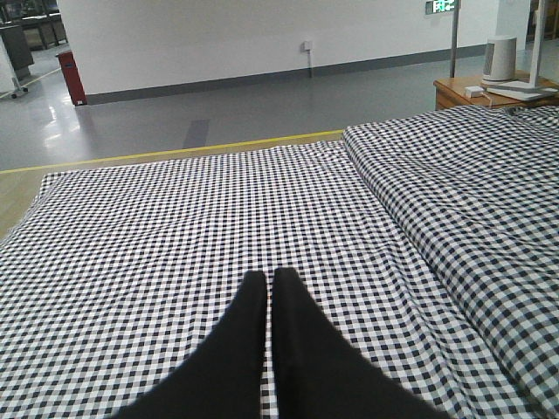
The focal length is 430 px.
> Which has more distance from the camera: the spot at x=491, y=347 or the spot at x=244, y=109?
spot at x=244, y=109
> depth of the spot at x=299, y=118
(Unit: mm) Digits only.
3341
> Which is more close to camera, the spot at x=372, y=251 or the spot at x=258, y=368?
spot at x=258, y=368
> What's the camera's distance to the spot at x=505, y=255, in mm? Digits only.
701
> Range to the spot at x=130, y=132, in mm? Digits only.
3555
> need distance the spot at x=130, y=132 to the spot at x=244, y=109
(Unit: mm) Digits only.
962
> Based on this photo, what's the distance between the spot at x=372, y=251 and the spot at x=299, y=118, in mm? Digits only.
2561
